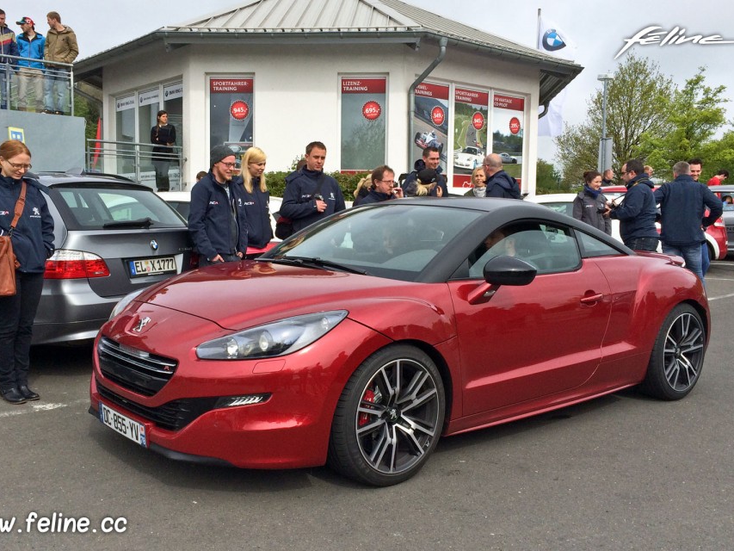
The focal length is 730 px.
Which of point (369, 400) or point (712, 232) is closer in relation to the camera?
point (369, 400)

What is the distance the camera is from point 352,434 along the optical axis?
3.34 m

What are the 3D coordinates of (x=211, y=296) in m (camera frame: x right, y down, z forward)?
(-0.78, 0.10, 3.64)

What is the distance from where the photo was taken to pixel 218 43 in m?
15.1

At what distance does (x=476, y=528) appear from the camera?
10.2 feet

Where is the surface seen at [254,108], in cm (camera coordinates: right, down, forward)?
(-242, -360, 1573)

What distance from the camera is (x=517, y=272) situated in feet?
12.4

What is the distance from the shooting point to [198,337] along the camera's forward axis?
10.7ft

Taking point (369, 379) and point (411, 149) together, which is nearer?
point (369, 379)

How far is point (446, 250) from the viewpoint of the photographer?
398 centimetres

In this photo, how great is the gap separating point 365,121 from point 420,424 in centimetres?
1294

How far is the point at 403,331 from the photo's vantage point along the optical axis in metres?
3.48

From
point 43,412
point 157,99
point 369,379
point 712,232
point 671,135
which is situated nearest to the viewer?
point 369,379

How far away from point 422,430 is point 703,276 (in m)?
6.42

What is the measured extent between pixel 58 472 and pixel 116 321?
0.79 m

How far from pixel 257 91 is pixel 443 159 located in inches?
175

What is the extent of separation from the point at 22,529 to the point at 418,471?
1.80 m

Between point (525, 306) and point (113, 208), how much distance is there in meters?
3.41

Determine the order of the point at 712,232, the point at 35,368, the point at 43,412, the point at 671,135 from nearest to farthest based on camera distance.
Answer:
the point at 43,412 → the point at 35,368 → the point at 712,232 → the point at 671,135

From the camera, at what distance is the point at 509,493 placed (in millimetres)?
3485

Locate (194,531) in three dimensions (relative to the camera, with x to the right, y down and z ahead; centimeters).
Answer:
(-71, 105, 300)

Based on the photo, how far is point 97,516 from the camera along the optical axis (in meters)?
3.13

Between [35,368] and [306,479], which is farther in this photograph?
[35,368]
